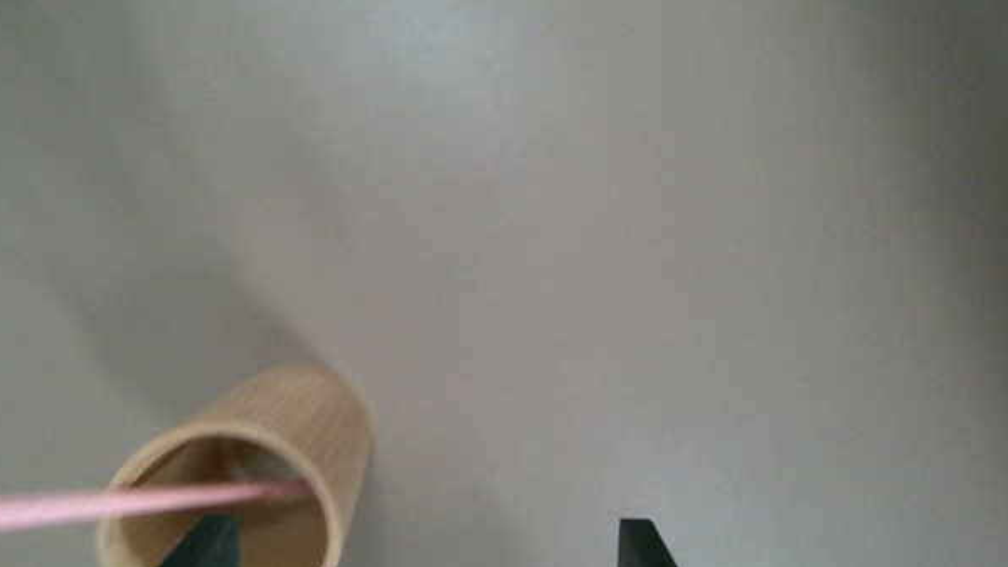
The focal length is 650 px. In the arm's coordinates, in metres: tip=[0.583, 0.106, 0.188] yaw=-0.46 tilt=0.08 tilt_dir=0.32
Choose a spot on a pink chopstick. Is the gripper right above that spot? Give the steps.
Pink chopstick: pixel (63, 512)
Where the gripper would land: (433, 386)
Error right in the image ≈ -0.096 m
Error up in the image ≈ 0.005 m, ignoring height (the point only appears below the landing spot because of the viewpoint)
Image right, in the arm's axes = (cos(yaw), sin(yaw)) = (cos(-0.46), sin(-0.46)) = (0.896, -0.444)
Image up, in the arm's axes = (-sin(yaw), cos(yaw)) = (0.444, 0.896)
Move = error right × image right + error up × image up = -0.096 × (0.896, -0.444) + 0.005 × (0.444, 0.896) = (-0.084, 0.047) m
Target = tip + move = (0.583, 0.106) + (-0.084, 0.047) = (0.499, 0.153) m
Length of the move = √((-0.084)² + 0.047²) = 0.096 m
Lined up (within 0.02 m)? 0.096 ≥ 0.02, so no
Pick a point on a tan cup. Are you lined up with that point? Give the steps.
Tan cup: pixel (295, 423)
Where the gripper would land: (433, 386)
Error right in the image ≈ -0.052 m
Error up in the image ≈ 0.008 m, ignoring height (the point only appears below the landing spot because of the viewpoint)
Image right, in the arm's axes = (cos(yaw), sin(yaw)) = (cos(-0.46), sin(-0.46)) = (0.896, -0.444)
Image up, in the arm's axes = (-sin(yaw), cos(yaw)) = (0.444, 0.896)
Move = error right × image right + error up × image up = -0.052 × (0.896, -0.444) + 0.008 × (0.444, 0.896) = (-0.043, 0.030) m
Target = tip + move = (0.583, 0.106) + (-0.043, 0.030) = (0.540, 0.136) m
Length of the move = √((-0.043)² + 0.030²) = 0.052 m
Lined up (within 0.02 m)? 0.052 ≥ 0.02, so no
